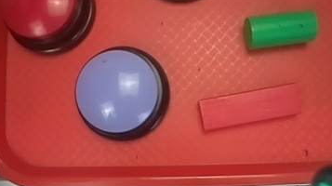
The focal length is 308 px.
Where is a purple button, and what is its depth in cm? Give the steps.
Location: (119, 92)
Edge pixels: (88, 127), (155, 60)
Size in pixels = √((155 − 88)² + (127 − 60)²) = 95 px
True size ≈ 8.0 cm
Distance from the camera = focal length × true size ÷ size in pixels = 308 × 8.0 ÷ 95 = 25.9 cm
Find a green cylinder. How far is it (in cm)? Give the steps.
Location: (281, 29)
Edge pixels: (244, 34), (319, 25)
Size in pixels = √((319 − 244)² + (34 − 25)²) = 76 px
True size ≈ 6.5 cm
Distance from the camera = focal length × true size ÷ size in pixels = 308 × 6.5 ÷ 76 = 26.3 cm
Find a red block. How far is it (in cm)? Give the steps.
Location: (249, 106)
Edge pixels: (201, 116), (300, 98)
Size in pixels = √((300 − 201)² + (116 − 98)²) = 101 px
True size ≈ 9.3 cm
Distance from the camera = focal length × true size ÷ size in pixels = 308 × 9.3 ÷ 101 = 28.4 cm
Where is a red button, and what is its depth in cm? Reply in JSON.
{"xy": [44, 3], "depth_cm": 25.9}
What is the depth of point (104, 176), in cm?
27.3
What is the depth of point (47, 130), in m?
0.284
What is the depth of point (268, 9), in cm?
29.5
